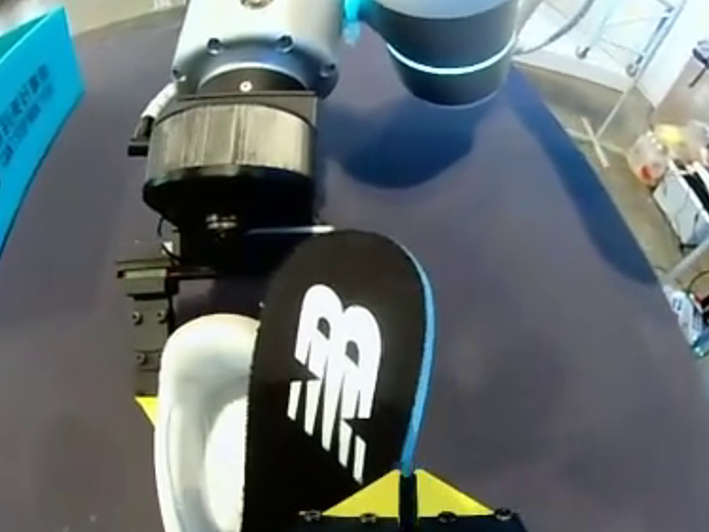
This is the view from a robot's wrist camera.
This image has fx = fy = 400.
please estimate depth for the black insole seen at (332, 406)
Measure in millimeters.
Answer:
around 111 mm
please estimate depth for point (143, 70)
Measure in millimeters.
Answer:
around 452 mm
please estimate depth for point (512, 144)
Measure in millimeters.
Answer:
around 410 mm
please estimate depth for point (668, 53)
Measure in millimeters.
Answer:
around 2091 mm
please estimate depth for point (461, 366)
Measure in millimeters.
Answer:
around 255 mm
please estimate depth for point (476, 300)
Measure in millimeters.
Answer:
around 287 mm
